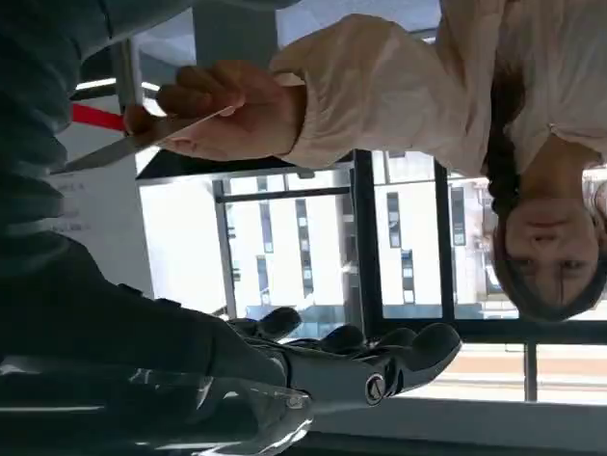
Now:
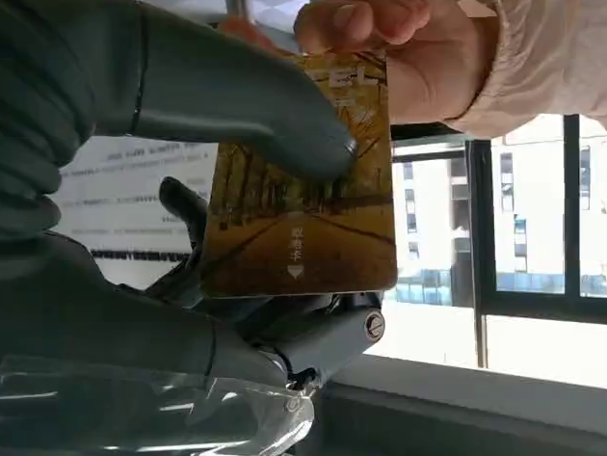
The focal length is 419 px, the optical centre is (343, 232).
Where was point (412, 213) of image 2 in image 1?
[306, 250]
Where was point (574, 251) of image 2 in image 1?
[448, 279]
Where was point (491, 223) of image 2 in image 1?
[376, 257]
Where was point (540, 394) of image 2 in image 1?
[427, 416]
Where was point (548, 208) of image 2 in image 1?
[426, 242]
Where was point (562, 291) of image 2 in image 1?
[440, 316]
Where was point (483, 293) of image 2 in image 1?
[370, 322]
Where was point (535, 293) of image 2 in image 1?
[419, 320]
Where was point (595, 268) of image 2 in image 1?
[471, 297]
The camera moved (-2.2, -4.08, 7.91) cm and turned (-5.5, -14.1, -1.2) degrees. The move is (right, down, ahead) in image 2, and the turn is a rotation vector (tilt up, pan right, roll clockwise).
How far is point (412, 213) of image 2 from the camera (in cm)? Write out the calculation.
Same point in image 1: (306, 250)
Lens distortion: small
With the camera's turn undone = (306, 250) rotated by (5.5, 14.1, 1.2) degrees = (410, 210)
Shift in y = 210 - 213 = -3 px, too small to triangulate
Depth ≈ 368.5 cm
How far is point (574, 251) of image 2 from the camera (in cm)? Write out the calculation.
Same point in image 1: (448, 279)
Lens distortion: small
With the camera's turn undone = (448, 279) rotated by (5.5, 14.1, 1.2) degrees = (566, 245)
Shift in x = 566 - 574 = -8 px, too small to triangulate
Depth ≈ 309.1 cm
